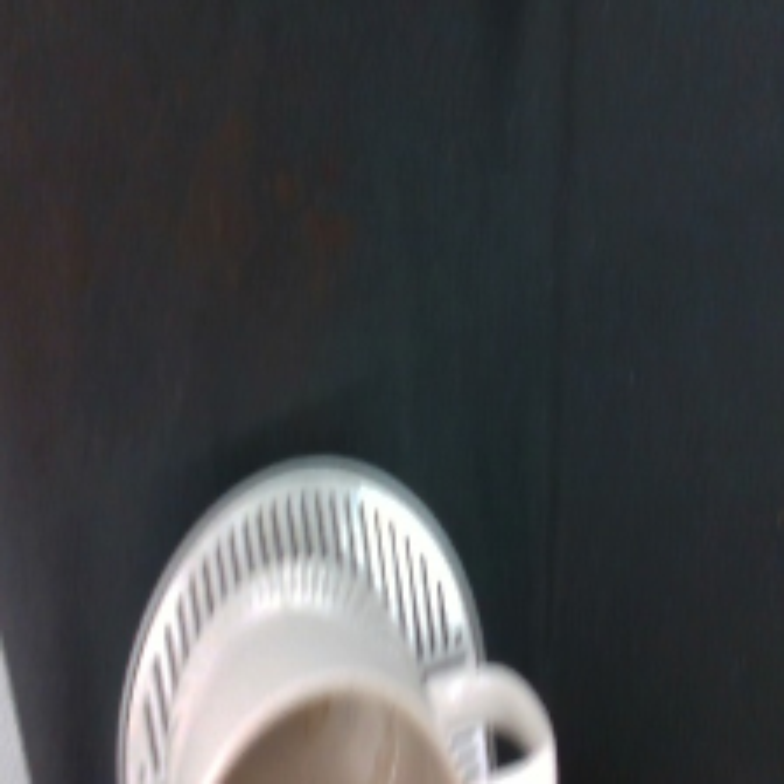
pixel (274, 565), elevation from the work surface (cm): 3
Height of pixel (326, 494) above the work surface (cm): 2
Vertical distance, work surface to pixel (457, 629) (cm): 2
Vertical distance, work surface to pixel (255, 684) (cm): 9
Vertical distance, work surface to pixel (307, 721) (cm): 3
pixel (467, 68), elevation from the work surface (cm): 0
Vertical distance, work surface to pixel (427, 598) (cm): 2
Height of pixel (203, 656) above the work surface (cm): 3
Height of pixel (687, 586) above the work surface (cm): 0
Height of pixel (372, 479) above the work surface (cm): 2
